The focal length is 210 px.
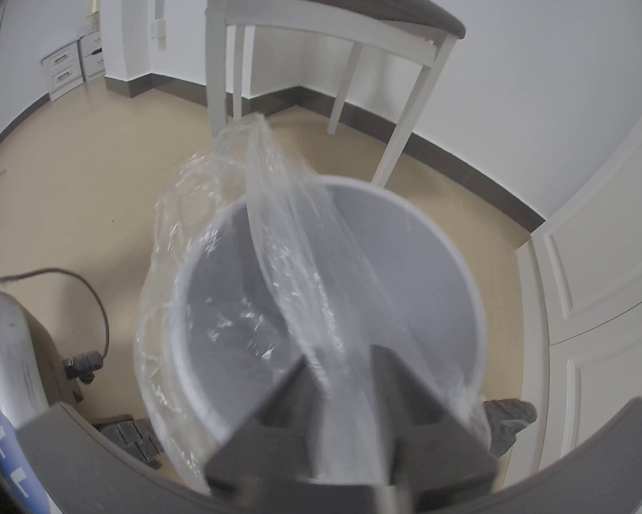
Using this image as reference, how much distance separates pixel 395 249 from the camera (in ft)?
0.67

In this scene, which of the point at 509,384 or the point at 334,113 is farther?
the point at 334,113

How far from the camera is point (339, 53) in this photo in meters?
0.55

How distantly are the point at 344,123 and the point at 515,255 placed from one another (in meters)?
0.84

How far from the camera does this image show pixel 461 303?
6.12 inches

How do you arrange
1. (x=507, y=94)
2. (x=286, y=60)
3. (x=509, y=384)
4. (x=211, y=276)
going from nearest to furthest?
(x=211, y=276), (x=509, y=384), (x=507, y=94), (x=286, y=60)

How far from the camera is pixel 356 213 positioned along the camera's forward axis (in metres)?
0.20

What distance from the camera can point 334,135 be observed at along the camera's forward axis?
0.70 metres

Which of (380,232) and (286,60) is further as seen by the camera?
(286,60)

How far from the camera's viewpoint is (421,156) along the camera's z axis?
70.1cm

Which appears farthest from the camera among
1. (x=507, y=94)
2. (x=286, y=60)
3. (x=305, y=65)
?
(x=305, y=65)

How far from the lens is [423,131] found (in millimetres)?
632

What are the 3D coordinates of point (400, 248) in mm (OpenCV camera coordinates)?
(80, -8, 200)

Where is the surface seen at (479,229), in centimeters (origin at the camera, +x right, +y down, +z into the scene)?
(52.8, -8.6, 57.8)

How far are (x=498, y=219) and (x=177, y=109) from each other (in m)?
1.38

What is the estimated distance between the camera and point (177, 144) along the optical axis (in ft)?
1.77

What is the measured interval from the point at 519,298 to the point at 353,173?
641 mm

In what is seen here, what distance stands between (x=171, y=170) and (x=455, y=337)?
68.8 centimetres

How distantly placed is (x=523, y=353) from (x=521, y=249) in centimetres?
37.1

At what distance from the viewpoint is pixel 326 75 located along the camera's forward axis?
2.097 ft

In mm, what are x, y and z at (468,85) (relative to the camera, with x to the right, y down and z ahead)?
(458, -545, 432)

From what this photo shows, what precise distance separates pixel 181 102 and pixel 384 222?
3.470ft

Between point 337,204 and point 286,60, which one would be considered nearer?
point 337,204
